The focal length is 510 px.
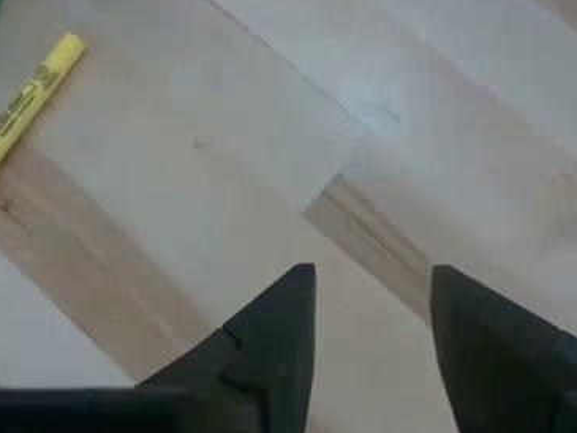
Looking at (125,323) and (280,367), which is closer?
(280,367)

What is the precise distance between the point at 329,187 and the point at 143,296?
0.085 meters

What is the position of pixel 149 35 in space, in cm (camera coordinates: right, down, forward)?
(-5.8, -7.6, 21.7)

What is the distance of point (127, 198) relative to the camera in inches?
8.32

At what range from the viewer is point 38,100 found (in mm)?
213

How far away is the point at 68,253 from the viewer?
0.693 feet

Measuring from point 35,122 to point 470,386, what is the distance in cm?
20.1

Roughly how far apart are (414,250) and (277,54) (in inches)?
3.85

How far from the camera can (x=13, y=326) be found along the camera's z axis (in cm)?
21.0

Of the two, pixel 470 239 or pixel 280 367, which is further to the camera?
pixel 470 239

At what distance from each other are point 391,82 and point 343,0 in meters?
0.041

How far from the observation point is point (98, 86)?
0.217 meters

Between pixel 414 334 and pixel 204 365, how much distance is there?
146mm

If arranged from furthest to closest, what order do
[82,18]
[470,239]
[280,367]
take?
[82,18]
[470,239]
[280,367]

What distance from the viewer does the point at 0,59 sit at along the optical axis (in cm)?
22.2

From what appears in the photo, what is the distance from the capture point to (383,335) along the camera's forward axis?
0.197 meters

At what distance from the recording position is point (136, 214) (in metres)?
0.210

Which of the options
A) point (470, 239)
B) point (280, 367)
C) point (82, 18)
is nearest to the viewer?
point (280, 367)

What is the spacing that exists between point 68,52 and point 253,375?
0.632 feet

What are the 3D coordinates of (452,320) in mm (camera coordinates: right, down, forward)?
(29, 18, 90)

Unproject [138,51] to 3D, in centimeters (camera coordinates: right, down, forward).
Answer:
(-6.3, -6.9, 21.7)

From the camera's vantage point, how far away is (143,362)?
0.204 metres
